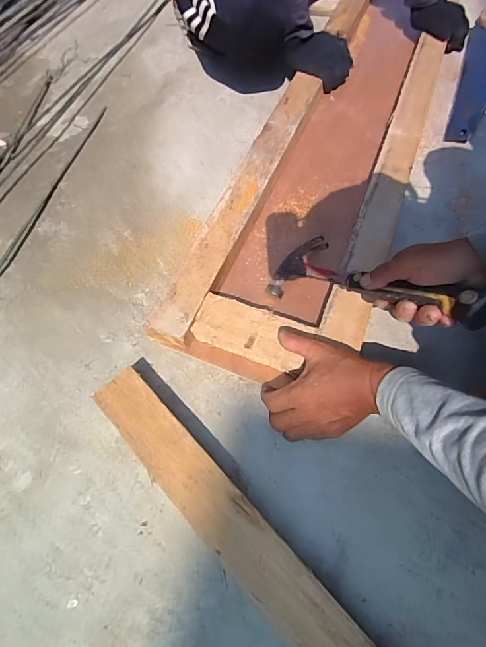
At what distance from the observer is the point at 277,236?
0.599 meters

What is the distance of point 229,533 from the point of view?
405mm

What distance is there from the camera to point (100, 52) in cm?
94.2

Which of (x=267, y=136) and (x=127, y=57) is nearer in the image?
(x=267, y=136)

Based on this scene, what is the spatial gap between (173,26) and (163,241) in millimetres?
718

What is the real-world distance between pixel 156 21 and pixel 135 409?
1.060 m

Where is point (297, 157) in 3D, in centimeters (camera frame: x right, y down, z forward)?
(10.1, -30.7, 67.4)

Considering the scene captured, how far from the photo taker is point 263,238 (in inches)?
23.62

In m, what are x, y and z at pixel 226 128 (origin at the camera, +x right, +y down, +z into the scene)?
(-0.032, -0.395, 0.738)

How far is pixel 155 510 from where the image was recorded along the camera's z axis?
1.493ft

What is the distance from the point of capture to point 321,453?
47.0 cm

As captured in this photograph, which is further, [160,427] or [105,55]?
[105,55]

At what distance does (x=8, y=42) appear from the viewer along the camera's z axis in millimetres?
976

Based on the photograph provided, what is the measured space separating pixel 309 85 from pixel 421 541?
0.749 meters

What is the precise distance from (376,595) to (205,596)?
170mm

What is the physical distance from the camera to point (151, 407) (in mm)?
466

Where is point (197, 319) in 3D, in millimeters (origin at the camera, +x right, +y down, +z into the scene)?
(-57, -10, 504)

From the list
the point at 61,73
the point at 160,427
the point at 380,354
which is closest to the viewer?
the point at 160,427

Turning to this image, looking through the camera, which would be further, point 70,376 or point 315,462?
point 70,376

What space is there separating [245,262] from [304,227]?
0.115 meters

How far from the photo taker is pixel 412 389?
0.367m

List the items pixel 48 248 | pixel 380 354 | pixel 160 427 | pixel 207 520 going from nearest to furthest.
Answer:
pixel 207 520 < pixel 160 427 < pixel 380 354 < pixel 48 248

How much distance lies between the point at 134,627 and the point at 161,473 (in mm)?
139
